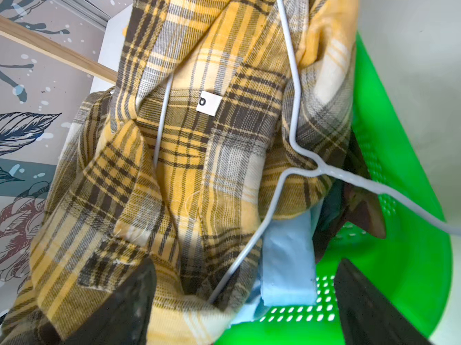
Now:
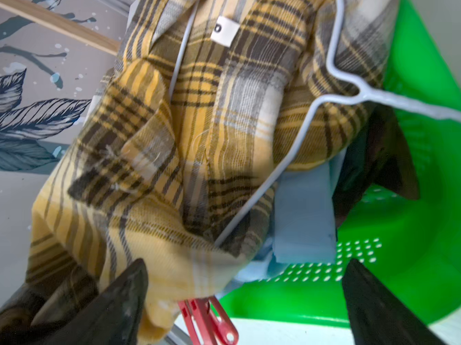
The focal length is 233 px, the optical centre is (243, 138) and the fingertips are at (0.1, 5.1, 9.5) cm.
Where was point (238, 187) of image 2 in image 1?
[229, 237]
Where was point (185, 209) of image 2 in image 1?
[183, 260]
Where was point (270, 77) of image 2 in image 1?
[252, 146]
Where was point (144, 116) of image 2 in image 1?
[134, 176]
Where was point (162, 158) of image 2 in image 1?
[153, 221]
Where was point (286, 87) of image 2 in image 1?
[268, 149]
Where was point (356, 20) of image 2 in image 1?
[312, 101]
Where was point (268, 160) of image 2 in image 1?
[254, 219]
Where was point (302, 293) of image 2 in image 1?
[285, 333]
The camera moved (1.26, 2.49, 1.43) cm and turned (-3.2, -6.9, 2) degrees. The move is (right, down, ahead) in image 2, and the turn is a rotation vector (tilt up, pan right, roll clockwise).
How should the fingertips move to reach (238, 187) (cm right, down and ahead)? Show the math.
In image 1: (229, 237)
Lens distortion: small, but non-square pixels can throw off triangulation
Depth ≈ 14.7 cm
Right of the camera ≈ -0.3 cm
Down from the camera ≈ 2.9 cm
Offset = (right, down, depth) − fingertips = (-0.3, 2.9, 14.7) − (0.1, 5.1, 9.5) = (-0.4, -2.2, 5.2) cm
Between the fingers? no
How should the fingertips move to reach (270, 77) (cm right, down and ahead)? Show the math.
In image 1: (252, 146)
Lens distortion: small, but non-square pixels can throw off triangulation
Depth ≈ 13.9 cm
Right of the camera ≈ 1.6 cm
Down from the camera ≈ -3.4 cm
Offset = (right, down, depth) − fingertips = (1.6, -3.4, 13.9) − (0.1, 5.1, 9.5) = (1.5, -8.5, 4.4) cm
Between the fingers? no
